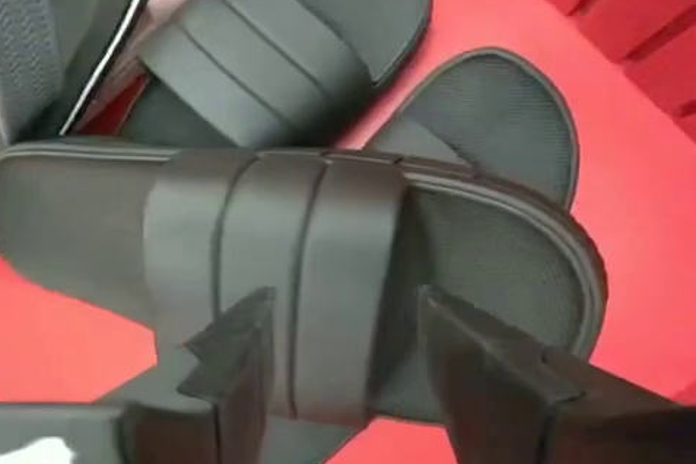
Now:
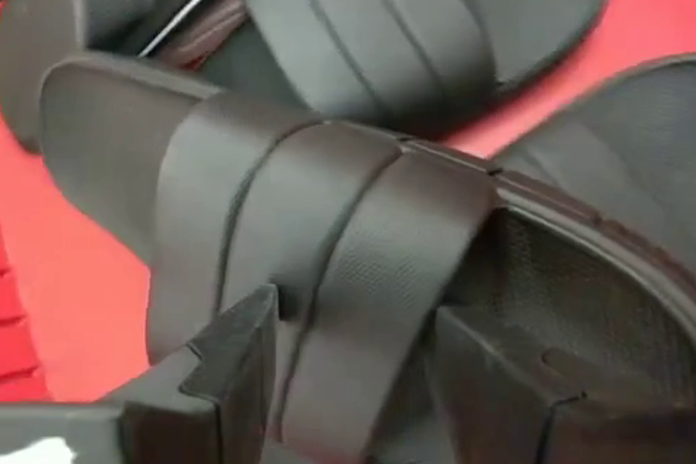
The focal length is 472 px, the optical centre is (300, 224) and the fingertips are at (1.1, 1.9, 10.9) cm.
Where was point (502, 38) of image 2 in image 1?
[365, 49]
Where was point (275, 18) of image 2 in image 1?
[181, 76]
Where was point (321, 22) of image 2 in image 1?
[225, 73]
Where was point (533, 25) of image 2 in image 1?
[383, 36]
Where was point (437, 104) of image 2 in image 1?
[330, 116]
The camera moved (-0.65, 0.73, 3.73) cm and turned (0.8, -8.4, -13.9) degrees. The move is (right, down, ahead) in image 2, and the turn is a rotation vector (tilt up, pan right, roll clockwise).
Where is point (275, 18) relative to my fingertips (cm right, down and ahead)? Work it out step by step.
Match in image 1: (181, 76)
Lens distortion: small
Without the rotation = (181, 76) rotated by (-0.8, 8.4, 13.9) degrees = (289, 71)
Disparity in y = 71 - 18 = 53 px
Pixels from centre = 71 - 224 = -153 px
Depth = (focal length × move down - pixels from centre × move ahead) / disparity = (472 × 0.73 - (-153) × 3.73) / 53 = (344.56 - (-570.69)) / 53 = 915.25 / 53 = 17.3 cm
Right of the camera = (x - centre x) × depth / focal length = (275 - 300) × 17.3 / 472 = -0.9 cm
Down from the camera = (y - centre y) × depth / focal length = (18 - 224) × 17.3 / 472 = -7.6 cm
Offset = (right, down, depth) - fingertips = (-0.9, -7.6, 17.3) - (1.1, 1.9, 10.9) = (-2.0, -9.5, 6.4) cm
If I closed now, would that point be between the fingertips? no
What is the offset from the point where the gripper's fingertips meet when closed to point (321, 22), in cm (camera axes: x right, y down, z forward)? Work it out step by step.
Match in image 1: (225, 73)
Lens distortion: small
Without the rotation = (225, 73) rotated by (-0.8, 8.4, 13.9) degrees = (331, 76)
Disparity in y = 76 - 22 = 54 px
Pixels from centre = 76 - 224 = -148 px
Depth = (focal length × move down - pixels from centre × move ahead) / disparity = (472 × 0.73 - (-148) × 3.73) / 54 = (344.56 - (-552.04)) / 54 = 896.6 / 54 = 16.6 cm
Right of the camera = (x - centre x) × depth / focal length = (321 - 300) × 16.6 / 472 = 0.7 cm
Down from the camera = (y - centre y) × depth / focal length = (22 - 224) × 16.6 / 472 = -7.1 cm
Offset = (right, down, depth) - fingertips = (0.7, -7.1, 16.6) - (1.1, 1.9, 10.9) = (-0.4, -9.0, 5.7) cm
If I closed now, would that point be between the fingertips? no
